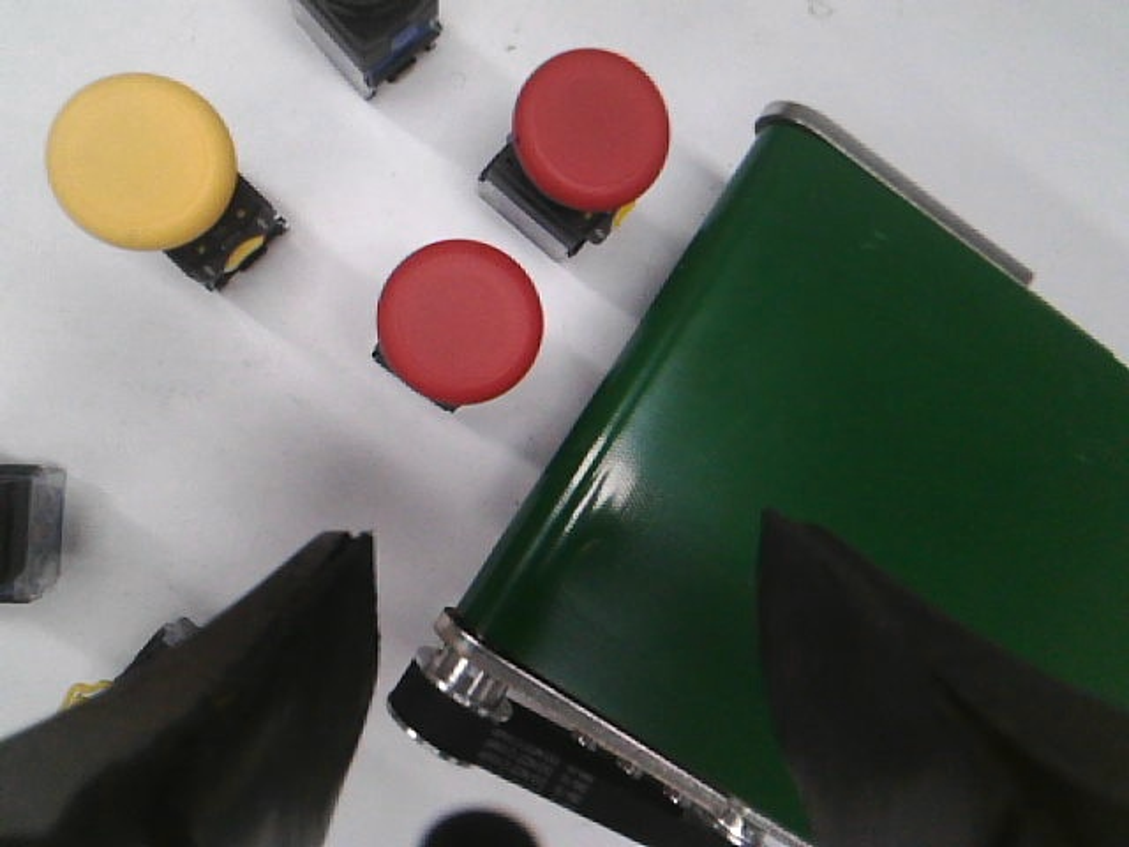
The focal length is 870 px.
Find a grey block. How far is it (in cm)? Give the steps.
Location: (27, 530)
Edges: (33, 464), (33, 600)
Span in the image = 600 - 464 = 136 px
Physical span: about 3.7 cm
Depth = focal length * physical span / span in the image = 870 * 3.7 / 136 = 23.7 cm
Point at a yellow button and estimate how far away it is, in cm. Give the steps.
Location: (142, 159)
Edges: (82, 88), (232, 276)
Span in the image = sqrt((232 - 82)^2 + (276 - 88)^2) = 241 px
Physical span: about 5.6 cm
Depth = focal length * physical span / span in the image = 870 * 5.6 / 241 = 20.2 cm
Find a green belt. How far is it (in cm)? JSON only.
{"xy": [847, 406], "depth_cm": 22.4}
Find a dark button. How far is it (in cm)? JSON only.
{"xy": [367, 36], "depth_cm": 23.6}
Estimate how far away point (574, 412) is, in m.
0.28
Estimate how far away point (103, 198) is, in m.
0.19
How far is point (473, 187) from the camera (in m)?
0.28
